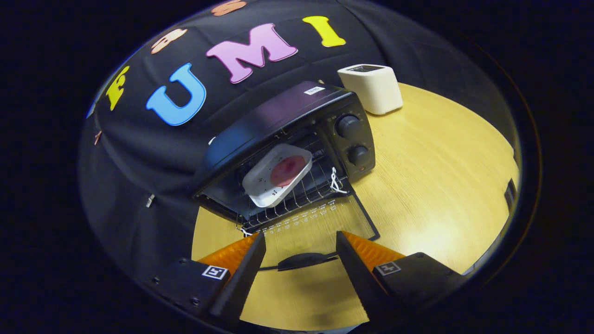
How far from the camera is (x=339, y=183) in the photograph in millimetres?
253

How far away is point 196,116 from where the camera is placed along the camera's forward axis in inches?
22.44

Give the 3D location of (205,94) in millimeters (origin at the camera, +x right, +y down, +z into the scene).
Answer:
(-452, -428, 518)

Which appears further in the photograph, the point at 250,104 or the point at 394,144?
the point at 250,104

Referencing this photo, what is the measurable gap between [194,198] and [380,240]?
343 mm

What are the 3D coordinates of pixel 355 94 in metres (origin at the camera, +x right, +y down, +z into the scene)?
(0.072, -0.119, 0.166)

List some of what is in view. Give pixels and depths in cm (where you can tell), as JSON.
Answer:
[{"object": "wire rack", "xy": [306, 192]}, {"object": "white tray", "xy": [267, 186], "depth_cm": 30.0}, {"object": "cream-coloured toaster", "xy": [371, 88], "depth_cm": 31.9}, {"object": "black toaster oven", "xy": [287, 115], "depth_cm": 19.7}]

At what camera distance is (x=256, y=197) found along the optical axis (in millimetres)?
287

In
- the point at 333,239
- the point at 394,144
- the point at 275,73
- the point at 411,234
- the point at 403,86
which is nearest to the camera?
the point at 411,234

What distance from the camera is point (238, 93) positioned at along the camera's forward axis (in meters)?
0.577

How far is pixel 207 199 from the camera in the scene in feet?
0.814

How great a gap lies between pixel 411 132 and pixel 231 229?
600 mm

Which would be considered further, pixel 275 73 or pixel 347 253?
pixel 275 73

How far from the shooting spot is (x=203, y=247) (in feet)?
1.406

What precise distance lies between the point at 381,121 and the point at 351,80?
6.83 inches

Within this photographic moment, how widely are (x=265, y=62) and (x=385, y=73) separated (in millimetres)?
531

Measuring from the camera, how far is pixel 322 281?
203 mm

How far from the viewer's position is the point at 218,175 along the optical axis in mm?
210
